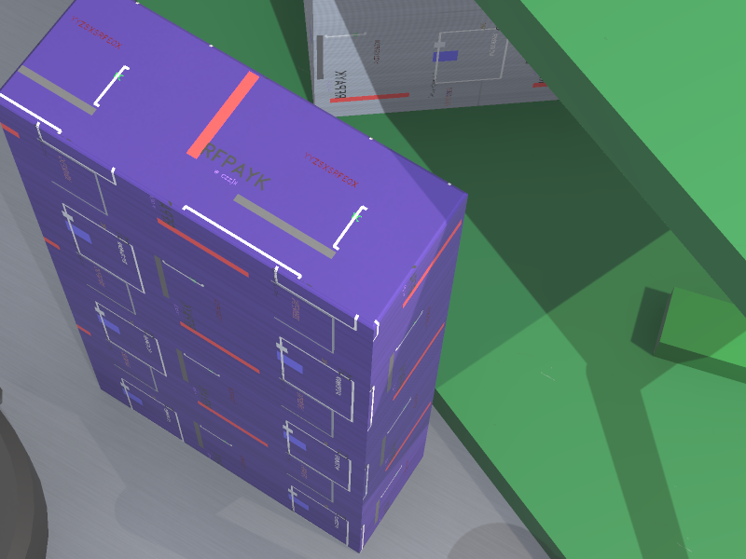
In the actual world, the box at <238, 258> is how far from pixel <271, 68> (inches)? 8.6
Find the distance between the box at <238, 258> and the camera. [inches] 14.0
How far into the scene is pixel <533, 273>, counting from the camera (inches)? 21.2
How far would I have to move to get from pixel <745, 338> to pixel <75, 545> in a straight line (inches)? 8.4
